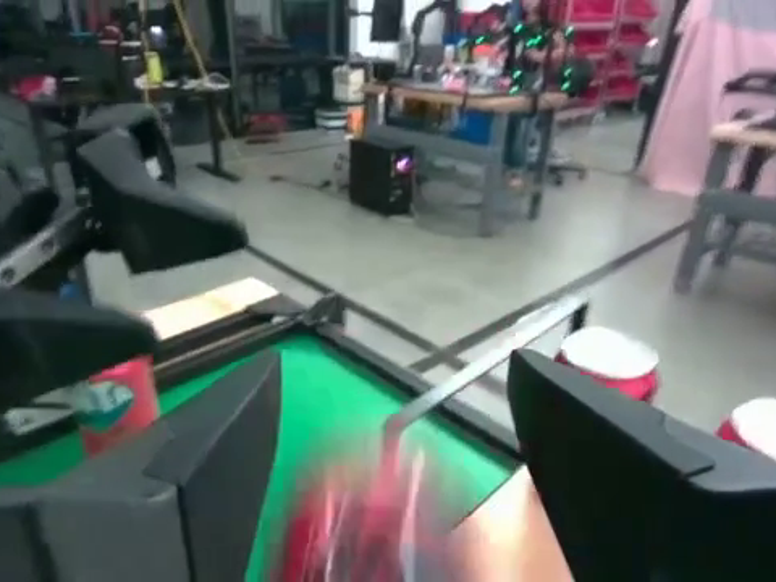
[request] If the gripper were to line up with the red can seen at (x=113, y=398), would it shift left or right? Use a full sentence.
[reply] Relative to my fingers, the red can seen at (x=113, y=398) is on my left.
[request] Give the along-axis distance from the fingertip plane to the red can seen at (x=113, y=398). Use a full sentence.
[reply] The gripper's remaining advance to be level with the red can seen at (x=113, y=398) is 264mm.
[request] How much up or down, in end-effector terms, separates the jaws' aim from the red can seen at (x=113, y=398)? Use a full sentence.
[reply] The TCP, moving up or down in the tool frame to center on the red can seen at (x=113, y=398), needs to go 174mm down.
